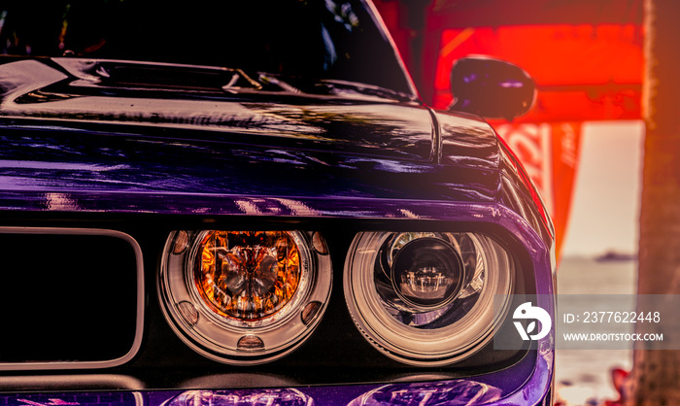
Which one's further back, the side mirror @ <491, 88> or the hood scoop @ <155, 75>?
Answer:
The side mirror, it's more distant.
